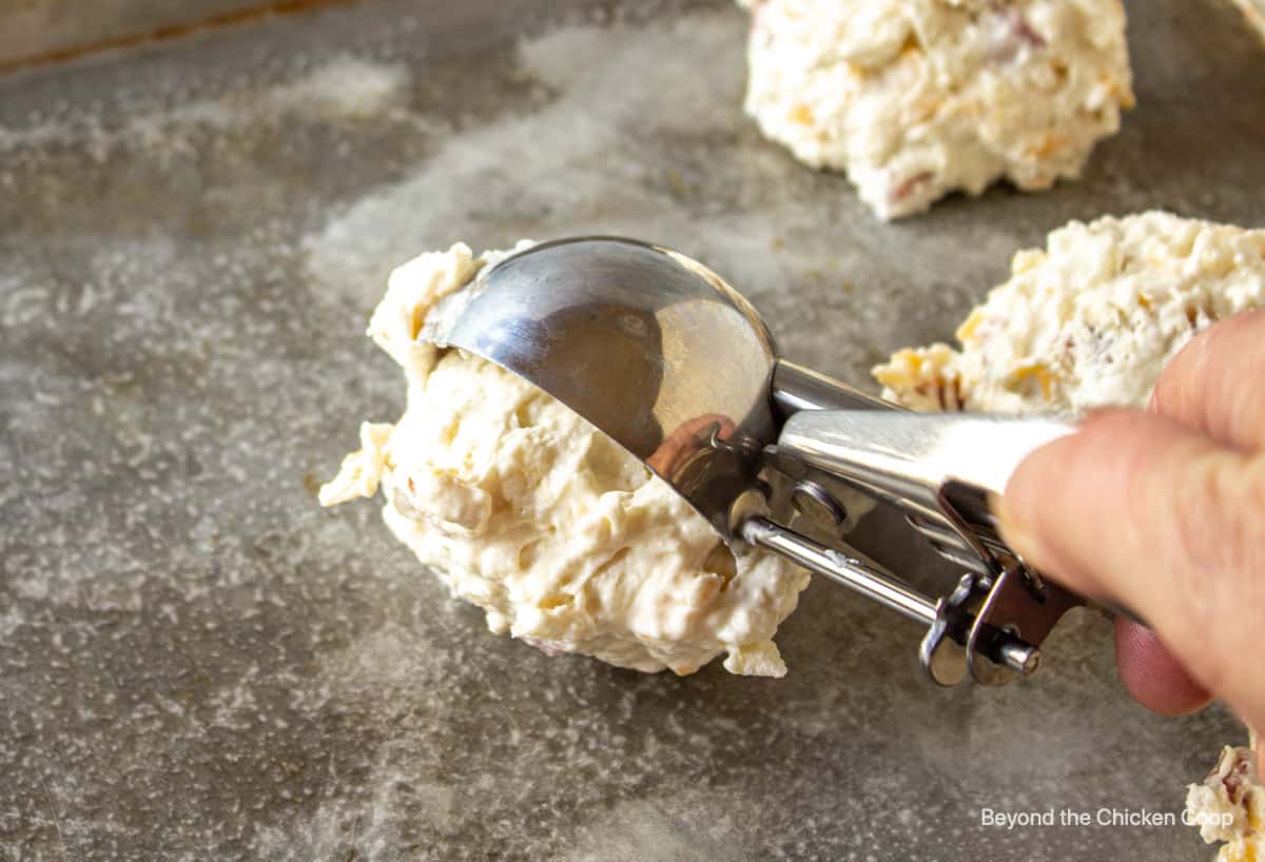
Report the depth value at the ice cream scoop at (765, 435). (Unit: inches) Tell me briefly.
It's about 10.1 inches away.
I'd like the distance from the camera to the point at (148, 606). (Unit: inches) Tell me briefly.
That's 11.5 inches.
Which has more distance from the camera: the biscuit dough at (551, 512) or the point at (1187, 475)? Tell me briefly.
It's the biscuit dough at (551, 512).
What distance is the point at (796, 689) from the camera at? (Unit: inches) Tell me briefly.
11.1 inches from the camera.
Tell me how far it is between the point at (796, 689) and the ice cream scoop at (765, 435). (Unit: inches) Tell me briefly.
approx 1.7 inches
